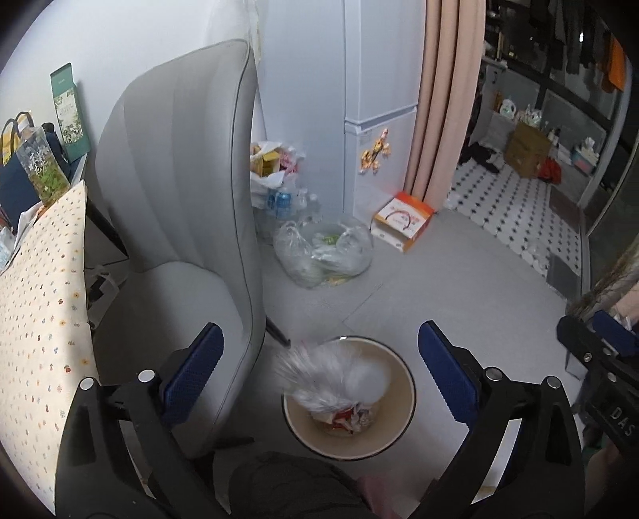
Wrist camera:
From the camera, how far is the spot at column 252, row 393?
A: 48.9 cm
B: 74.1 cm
B: 74.1 cm
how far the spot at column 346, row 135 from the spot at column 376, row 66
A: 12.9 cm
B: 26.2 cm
B: 26.2 cm
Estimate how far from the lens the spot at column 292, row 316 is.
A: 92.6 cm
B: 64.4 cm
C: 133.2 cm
A: 92.6 cm
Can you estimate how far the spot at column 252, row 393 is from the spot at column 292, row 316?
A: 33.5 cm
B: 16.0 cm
A: 33.5 cm
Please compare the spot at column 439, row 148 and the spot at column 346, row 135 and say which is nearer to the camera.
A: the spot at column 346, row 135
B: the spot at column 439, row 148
A: the spot at column 346, row 135
